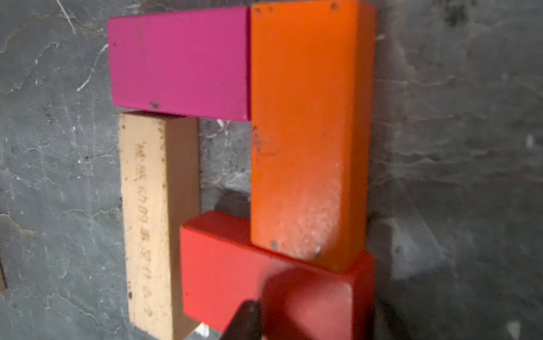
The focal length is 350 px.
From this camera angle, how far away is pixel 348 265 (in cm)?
8.7

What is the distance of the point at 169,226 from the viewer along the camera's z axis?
4.88 inches

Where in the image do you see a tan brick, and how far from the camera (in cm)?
(159, 222), 12.6 cm

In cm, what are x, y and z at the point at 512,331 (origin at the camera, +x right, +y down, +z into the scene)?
(5.6, 3.5, 7.9)

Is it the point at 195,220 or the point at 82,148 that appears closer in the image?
the point at 195,220

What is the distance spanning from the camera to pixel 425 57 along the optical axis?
7.6 centimetres

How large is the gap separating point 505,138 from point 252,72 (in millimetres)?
62

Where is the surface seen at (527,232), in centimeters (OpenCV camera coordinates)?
(5.6, 1.3, 7.2)

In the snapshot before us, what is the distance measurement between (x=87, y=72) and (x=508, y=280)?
0.557 feet

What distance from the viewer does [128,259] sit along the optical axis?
141mm

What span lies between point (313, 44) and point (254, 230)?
4.9cm

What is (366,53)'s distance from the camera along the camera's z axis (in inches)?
3.03

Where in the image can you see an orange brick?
[306, 131]

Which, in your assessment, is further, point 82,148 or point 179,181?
point 82,148

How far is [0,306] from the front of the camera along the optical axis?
273 mm

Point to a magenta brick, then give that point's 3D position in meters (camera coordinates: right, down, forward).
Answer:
(179, 61), at (-0.026, -0.030, 0.103)

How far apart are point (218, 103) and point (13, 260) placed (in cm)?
21.6

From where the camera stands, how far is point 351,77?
0.07 metres

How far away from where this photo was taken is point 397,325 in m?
0.08

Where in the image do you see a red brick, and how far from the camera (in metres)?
(217,265), 0.111 metres

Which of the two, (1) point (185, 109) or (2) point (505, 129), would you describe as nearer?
(2) point (505, 129)
